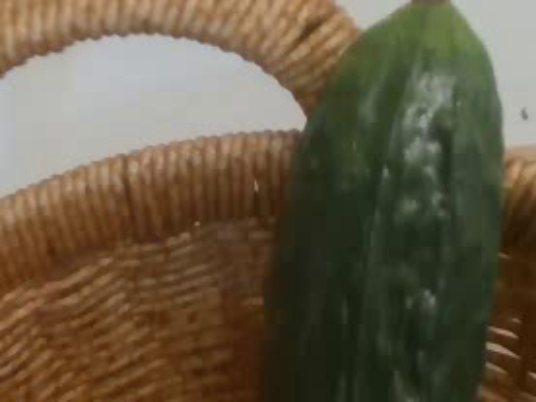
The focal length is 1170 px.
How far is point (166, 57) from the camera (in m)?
0.36
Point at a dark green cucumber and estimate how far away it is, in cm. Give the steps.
Location: (379, 294)
Endpoints: (262, 360), (478, 385)
Apparent size = √((478 - 262)² + (385 - 360)²) = 217 px
True size ≈ 3.7 cm
Depth = focal length · true size / apparent size = 1170 · 3.7 / 217 = 19.9 cm
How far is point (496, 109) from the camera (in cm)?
19.5
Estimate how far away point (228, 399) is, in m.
0.28
